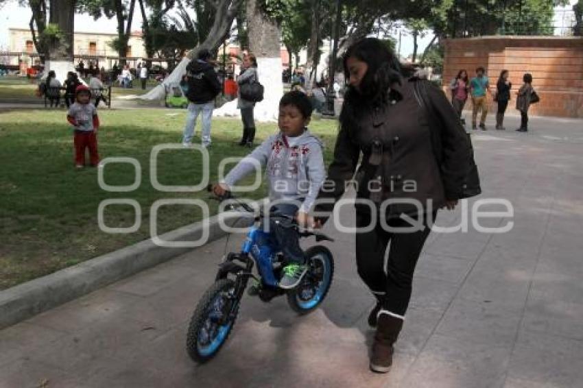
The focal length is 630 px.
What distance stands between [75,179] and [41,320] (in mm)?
3872

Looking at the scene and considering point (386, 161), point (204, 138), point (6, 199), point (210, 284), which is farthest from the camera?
point (204, 138)

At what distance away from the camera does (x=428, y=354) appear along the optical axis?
3613mm

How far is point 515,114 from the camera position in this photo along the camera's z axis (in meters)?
26.1

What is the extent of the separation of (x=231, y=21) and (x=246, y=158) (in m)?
21.9

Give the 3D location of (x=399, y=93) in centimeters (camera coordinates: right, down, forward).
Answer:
(54, -50, 312)

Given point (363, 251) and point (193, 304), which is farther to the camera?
point (193, 304)

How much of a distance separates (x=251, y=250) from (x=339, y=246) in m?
2.39

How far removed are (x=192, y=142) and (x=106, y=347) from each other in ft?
25.7

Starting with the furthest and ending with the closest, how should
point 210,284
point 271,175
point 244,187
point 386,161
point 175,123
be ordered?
point 175,123 > point 244,187 > point 210,284 > point 271,175 > point 386,161

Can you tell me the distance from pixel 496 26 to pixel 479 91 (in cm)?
2748

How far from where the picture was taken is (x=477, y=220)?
690 centimetres

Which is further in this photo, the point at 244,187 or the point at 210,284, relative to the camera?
the point at 244,187

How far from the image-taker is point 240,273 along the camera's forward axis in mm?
3459

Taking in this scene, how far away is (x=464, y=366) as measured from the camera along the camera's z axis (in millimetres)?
3465

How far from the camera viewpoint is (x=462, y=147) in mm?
3148

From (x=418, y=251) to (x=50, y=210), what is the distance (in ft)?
13.1

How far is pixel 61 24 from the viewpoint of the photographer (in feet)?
82.6

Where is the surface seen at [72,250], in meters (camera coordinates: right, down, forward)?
(-1.68, 0.43, 4.81)

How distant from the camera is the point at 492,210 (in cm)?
741

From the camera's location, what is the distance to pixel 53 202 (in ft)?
20.5

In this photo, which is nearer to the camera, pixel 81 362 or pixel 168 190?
pixel 81 362

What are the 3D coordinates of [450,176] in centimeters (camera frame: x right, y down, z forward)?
(81, -9, 319)
